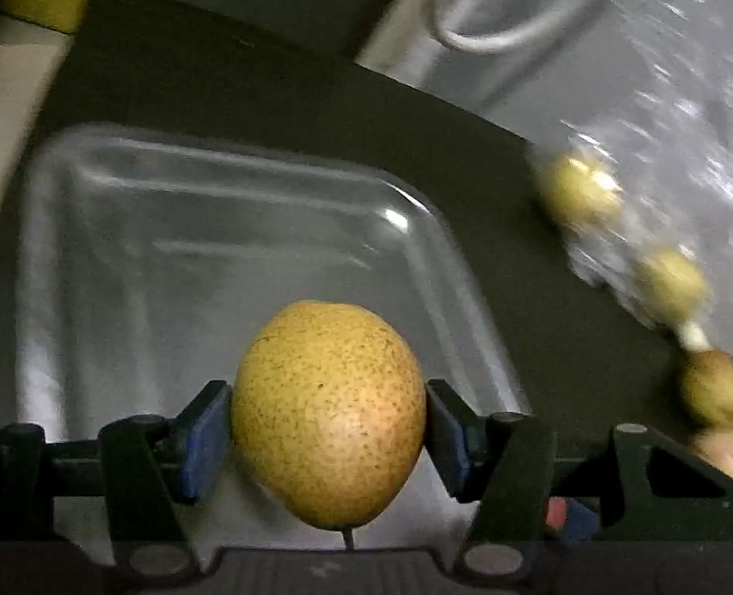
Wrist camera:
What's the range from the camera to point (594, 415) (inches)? 11.7 in.
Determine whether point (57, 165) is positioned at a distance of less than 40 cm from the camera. Yes.
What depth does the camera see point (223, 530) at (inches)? 6.6 in.
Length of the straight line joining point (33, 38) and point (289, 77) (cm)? 133.9 cm.
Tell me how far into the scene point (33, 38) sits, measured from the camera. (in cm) 121.2 cm.
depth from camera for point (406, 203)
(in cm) 29.2 cm.
